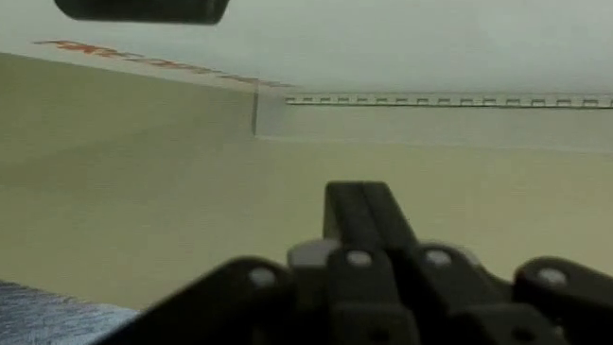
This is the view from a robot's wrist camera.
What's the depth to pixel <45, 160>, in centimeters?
120.9 centimeters
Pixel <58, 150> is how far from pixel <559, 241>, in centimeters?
82.9 centimeters
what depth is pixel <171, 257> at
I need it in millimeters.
1048 millimeters
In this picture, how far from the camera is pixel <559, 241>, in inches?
31.0 inches
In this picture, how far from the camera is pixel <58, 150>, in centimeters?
119.6 centimeters
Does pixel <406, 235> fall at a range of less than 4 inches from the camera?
nope
